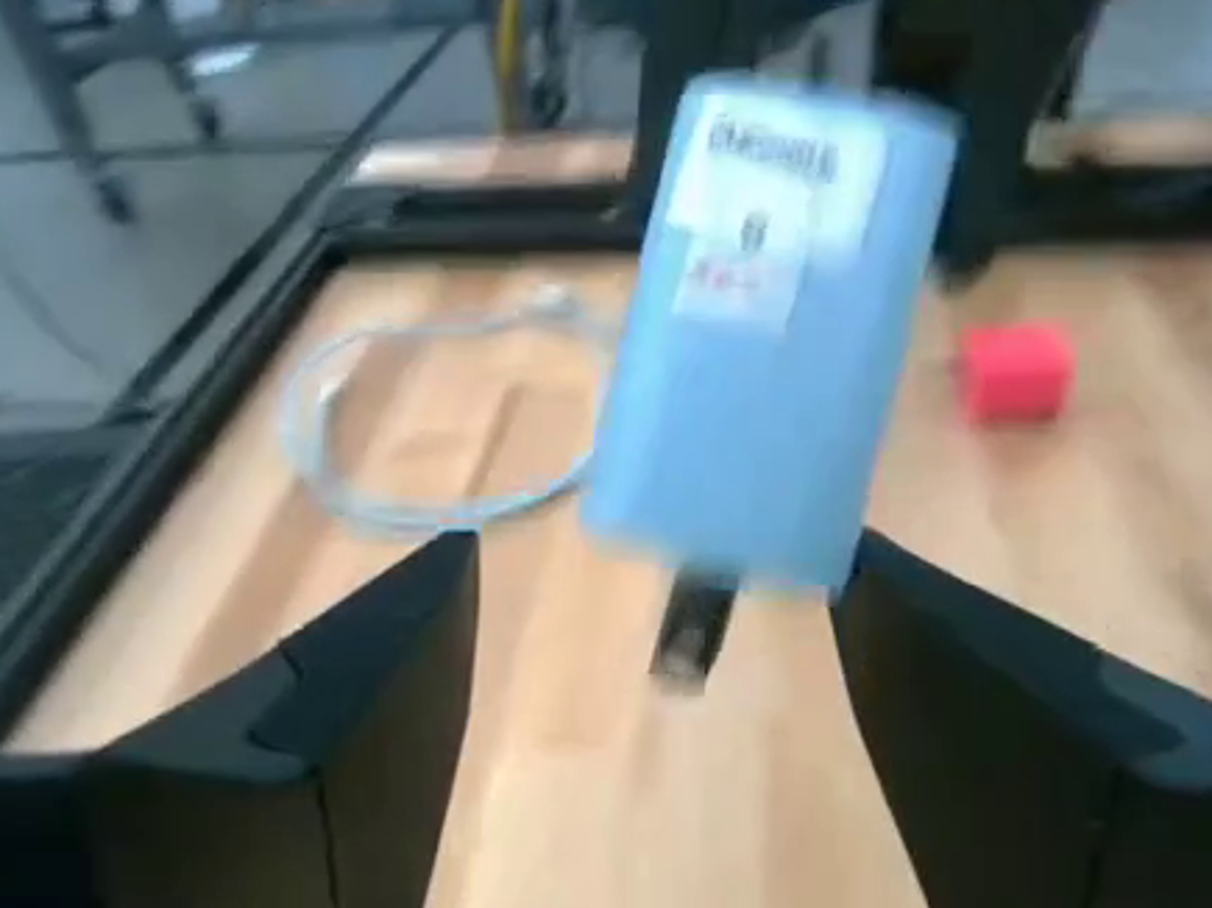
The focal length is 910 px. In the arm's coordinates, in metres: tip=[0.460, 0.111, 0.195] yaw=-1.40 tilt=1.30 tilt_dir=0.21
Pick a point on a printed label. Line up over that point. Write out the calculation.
Printed label: at (753, 190)
Going straight down, the gripper lands at: (662, 585)
Error right in the image: about 0.015 m
Error up in the image: about 0.018 m
Image right, in the arm's axes = (cos(yaw), sin(yaw)) = (cos(-1.40), sin(-1.40)) = (0.170, -0.985)
Image up, in the arm's axes = (-sin(yaw), cos(yaw)) = (0.985, 0.170)
Move = error right * image right + error up * image up = 0.015 * (0.170, -0.985) + 0.018 * (0.985, 0.170) = (0.020, -0.012) m
New position = tip + move = (0.460, 0.111) + (0.020, -0.012) = (0.480, 0.099) m
Length of the move = sqrt(0.020^2 + (-0.012)^2) = 0.023 m
Lined up before the move (within 0.02 m)? 0.023 >= 0.02, so no
